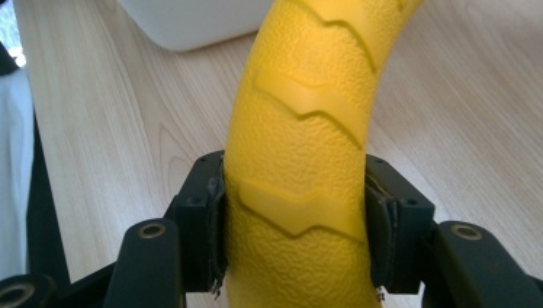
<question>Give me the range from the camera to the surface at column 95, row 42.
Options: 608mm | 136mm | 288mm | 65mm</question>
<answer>288mm</answer>
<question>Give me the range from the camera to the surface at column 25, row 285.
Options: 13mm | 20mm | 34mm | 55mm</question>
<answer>55mm</answer>
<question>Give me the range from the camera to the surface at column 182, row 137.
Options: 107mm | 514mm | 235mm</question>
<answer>235mm</answer>
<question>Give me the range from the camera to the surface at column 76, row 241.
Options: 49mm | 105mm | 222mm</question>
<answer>222mm</answer>
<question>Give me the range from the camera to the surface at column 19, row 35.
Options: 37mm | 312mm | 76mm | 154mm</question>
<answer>312mm</answer>
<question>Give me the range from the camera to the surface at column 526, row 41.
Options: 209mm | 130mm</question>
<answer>209mm</answer>
